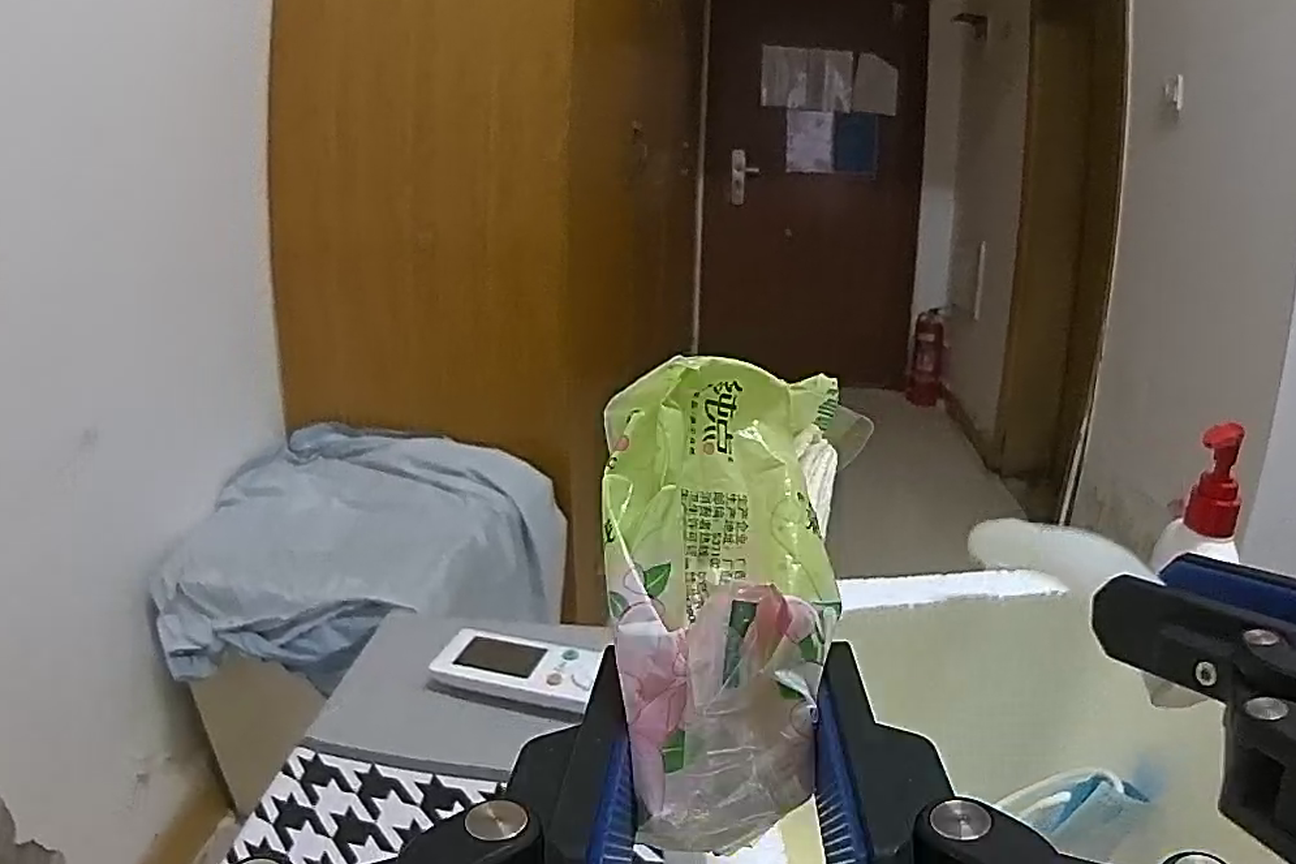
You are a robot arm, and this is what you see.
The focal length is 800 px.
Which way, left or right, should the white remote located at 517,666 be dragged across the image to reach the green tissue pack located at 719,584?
right
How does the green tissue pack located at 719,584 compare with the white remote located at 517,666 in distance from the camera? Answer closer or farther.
closer
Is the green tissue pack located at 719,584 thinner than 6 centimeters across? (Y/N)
Y
